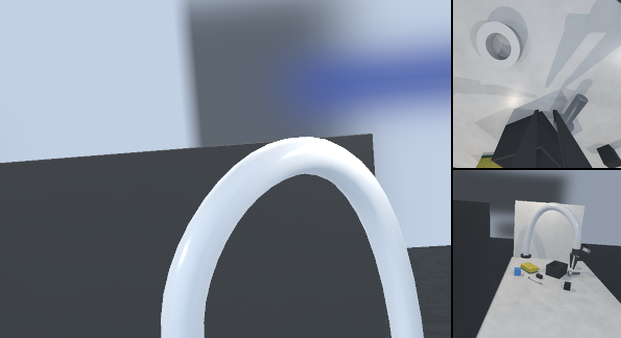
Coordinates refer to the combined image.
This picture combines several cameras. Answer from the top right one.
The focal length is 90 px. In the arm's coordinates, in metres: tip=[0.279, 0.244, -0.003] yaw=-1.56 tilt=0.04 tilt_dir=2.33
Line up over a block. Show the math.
Block: at (609, 156)
Spot straight below the gripper: (545, 98)
Offset right in the picture: about 0.157 m
Offset up in the picture: about -0.149 m
Picture right, in the arm's axes = (cos(yaw), sin(yaw)) = (cos(-1.56), sin(-1.56)) = (0.011, -1.000)
Picture up, in the arm's axes = (-sin(yaw), cos(yaw)) = (1.000, 0.011)
Move = offset right * picture right + offset up * picture up = 0.157 * (0.011, -1.000) + (-0.149) * (1.000, 0.011) = (-0.147, -0.159) m
Target = tip + move = (0.279, 0.244) + (-0.147, -0.159) = (0.132, 0.085) m
Distance to move = sqrt((-0.147)^2 + (-0.159)^2) = 0.217 m
Lined up before moving (within 0.02 m)? 0.217 >= 0.02, so no
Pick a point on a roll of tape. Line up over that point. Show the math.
Roll of tape: at (488, 46)
Spot straight below the gripper: (545, 98)
Offset right in the picture: about -0.078 m
Offset up in the picture: about 0.093 m
Picture right, in the arm's axes = (cos(yaw), sin(yaw)) = (cos(-1.56), sin(-1.56)) = (0.011, -1.000)
Picture up, in the arm's axes = (-sin(yaw), cos(yaw)) = (1.000, 0.011)
Move = offset right * picture right + offset up * picture up = -0.078 * (0.011, -1.000) + 0.093 * (1.000, 0.011) = (0.092, 0.079) m
Target = tip + move = (0.279, 0.244) + (0.092, 0.079) = (0.371, 0.323) m
Distance to move = sqrt(0.092^2 + 0.079^2) = 0.121 m
Lined up before moving (within 0.02 m)? 0.121 >= 0.02, so no
